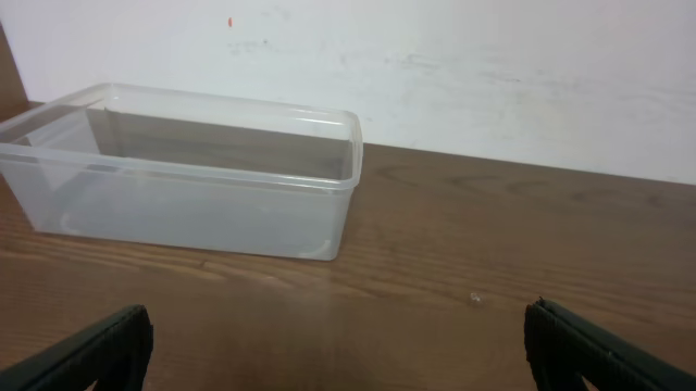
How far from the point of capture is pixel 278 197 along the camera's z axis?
0.981 ft

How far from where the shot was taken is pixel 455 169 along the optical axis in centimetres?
57.0

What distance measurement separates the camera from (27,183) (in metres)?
0.298

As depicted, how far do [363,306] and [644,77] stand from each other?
57.5 cm

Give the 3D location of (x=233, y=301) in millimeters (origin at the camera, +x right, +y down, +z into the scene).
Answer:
(-100, 90, 299)

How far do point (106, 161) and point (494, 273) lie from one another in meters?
0.375

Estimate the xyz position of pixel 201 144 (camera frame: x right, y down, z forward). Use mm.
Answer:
(-199, -68, 471)

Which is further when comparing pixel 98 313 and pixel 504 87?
pixel 504 87

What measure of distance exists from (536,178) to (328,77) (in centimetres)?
37.7

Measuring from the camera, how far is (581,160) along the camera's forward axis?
62.4 centimetres

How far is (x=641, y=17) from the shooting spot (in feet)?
1.635

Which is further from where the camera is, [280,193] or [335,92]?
[335,92]

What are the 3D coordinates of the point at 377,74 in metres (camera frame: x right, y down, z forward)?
(0.042, -0.190, 0.552)

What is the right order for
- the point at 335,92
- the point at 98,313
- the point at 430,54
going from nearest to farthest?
the point at 98,313 < the point at 430,54 < the point at 335,92

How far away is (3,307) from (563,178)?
2.346 ft

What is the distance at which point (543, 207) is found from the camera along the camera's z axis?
502 mm

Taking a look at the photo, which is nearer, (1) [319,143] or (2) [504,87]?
(1) [319,143]

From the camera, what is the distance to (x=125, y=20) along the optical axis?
522 millimetres

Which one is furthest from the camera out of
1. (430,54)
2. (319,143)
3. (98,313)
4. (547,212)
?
(430,54)

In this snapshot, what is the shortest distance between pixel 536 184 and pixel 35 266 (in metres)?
0.635

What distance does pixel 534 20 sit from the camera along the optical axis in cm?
50.3

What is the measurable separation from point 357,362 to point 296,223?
12.6 centimetres

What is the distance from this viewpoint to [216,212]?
0.312 meters
